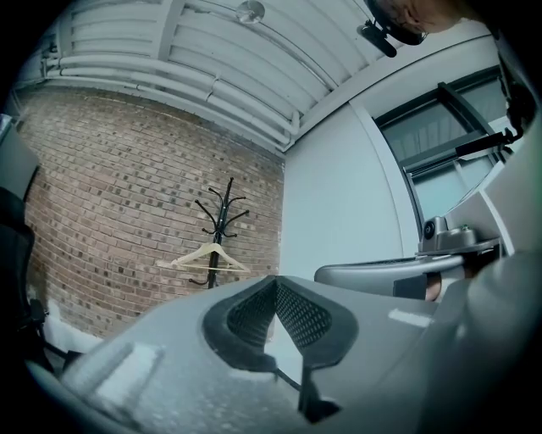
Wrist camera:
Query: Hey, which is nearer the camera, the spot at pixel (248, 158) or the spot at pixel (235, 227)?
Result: spot at pixel (235, 227)
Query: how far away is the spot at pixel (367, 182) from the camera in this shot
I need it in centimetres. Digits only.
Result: 73.6
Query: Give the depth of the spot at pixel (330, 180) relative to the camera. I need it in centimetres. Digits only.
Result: 99.5
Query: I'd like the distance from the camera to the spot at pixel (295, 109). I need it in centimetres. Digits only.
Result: 127.6
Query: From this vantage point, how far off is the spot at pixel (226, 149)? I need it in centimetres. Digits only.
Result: 117.1
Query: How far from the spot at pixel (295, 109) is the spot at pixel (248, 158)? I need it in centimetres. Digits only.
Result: 85.6
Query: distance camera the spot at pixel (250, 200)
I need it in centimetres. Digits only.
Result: 120.8
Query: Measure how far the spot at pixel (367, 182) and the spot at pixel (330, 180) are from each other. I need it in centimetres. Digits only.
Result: 31.0
